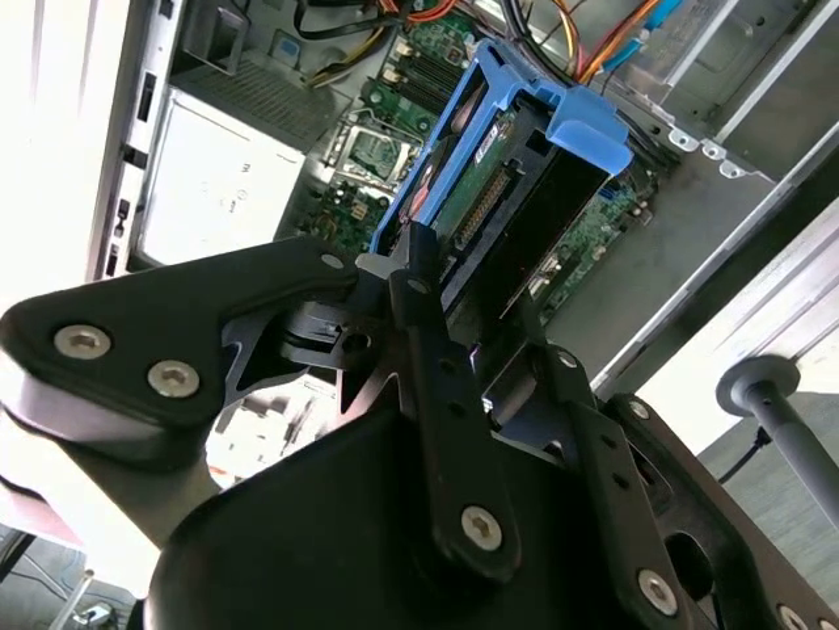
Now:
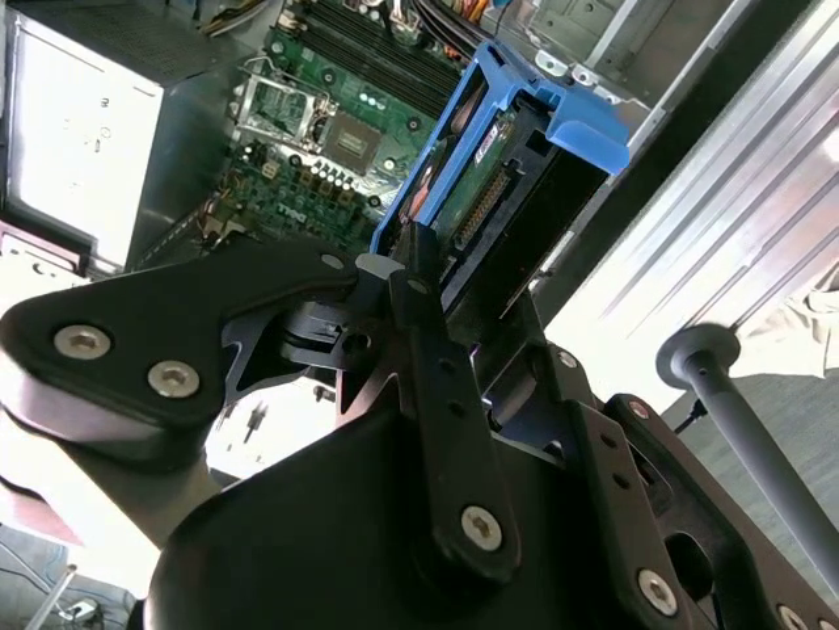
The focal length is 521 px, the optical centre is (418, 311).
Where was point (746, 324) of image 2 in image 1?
[808, 355]
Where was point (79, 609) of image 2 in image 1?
[93, 613]
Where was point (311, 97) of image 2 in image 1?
[406, 144]
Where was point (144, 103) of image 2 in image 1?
[283, 168]
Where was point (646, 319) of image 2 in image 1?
[710, 350]
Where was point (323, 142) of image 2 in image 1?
hidden
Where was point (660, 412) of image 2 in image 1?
[715, 438]
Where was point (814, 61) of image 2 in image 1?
out of view
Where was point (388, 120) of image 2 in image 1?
hidden
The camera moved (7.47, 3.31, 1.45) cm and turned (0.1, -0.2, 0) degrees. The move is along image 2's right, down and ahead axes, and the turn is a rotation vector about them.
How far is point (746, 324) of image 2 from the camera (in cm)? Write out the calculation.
Match in image 1: (808, 355)
Lens distortion: small
Without the rotation = (808, 355) rotated by (-0.1, 0.2, 0) degrees = (811, 356)
Shift in x = 811 - 746 = 65 px
Pixels from centre = 811 - 418 = 393 px
Depth = (focal length × move right - pixels from centre × move ahead) / shift = (521 × 7.47 - 393 × 1.45) / 65 = (3891.87 - 569.85) / 65 = 3322.02 / 65 = 51.1 cm
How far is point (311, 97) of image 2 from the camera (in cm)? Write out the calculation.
Match in image 1: (406, 144)
Lens distortion: small
Without the rotation = (406, 144) rotated by (-0.1, 0.2, 0) degrees = (408, 145)
Shift in x = 408 - 311 = 97 px
Pixels from centre = 408 - 418 = -10 px
Depth = (focal length × move right - pixels from centre × move ahead) / shift = (521 × 7.47 - (-10) × 1.45) / 97 = (3891.87 - (-14.5)) / 97 = 3906.37 / 97 = 40.3 cm
